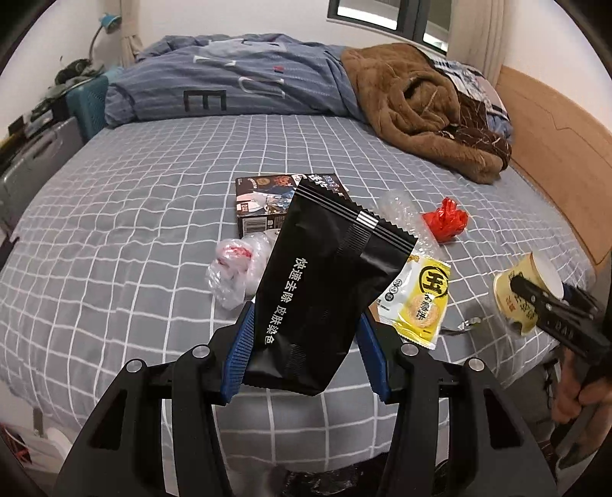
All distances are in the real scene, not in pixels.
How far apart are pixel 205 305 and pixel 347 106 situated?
2.629 ft

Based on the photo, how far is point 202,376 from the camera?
0.064m

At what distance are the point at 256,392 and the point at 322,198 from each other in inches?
6.68

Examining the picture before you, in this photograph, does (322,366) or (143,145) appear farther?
(143,145)

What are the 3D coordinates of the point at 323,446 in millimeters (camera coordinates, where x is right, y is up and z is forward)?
(17, -175, 157)

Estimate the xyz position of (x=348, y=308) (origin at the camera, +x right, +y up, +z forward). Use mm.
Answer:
(21, -27, 106)

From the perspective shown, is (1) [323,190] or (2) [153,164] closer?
(1) [323,190]

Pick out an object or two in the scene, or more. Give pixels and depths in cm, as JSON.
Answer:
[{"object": "bed", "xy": [114, 237], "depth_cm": 26.6}, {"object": "black packet", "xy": [325, 290], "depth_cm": 10.7}]

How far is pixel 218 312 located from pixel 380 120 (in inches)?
28.01

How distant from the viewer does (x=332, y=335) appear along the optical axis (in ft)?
0.363

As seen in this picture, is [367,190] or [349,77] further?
[349,77]

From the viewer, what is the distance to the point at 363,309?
105 mm

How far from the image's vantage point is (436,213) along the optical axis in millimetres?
315

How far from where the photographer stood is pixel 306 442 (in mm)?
157

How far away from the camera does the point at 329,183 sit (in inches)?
12.75

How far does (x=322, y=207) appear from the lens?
10.2cm

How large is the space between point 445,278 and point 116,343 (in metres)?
0.374

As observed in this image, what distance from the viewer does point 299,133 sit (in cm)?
60.7
